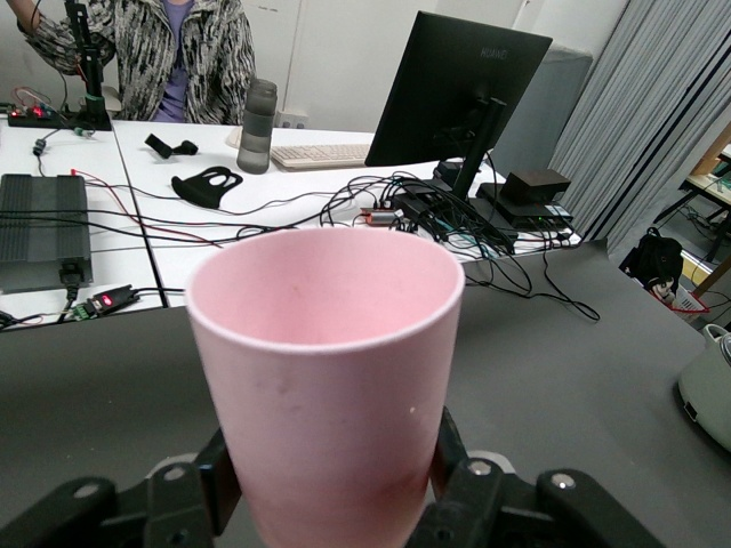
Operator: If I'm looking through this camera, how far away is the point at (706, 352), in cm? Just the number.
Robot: 84.3
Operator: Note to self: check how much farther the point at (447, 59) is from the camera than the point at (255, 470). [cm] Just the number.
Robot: 76.9
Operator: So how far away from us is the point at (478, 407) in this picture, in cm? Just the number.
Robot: 71.3
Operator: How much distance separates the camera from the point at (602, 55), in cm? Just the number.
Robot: 220.1
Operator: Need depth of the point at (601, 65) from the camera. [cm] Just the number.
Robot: 221.2
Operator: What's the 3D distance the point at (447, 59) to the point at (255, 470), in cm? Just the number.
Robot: 92.6
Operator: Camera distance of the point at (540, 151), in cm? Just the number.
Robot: 249.2
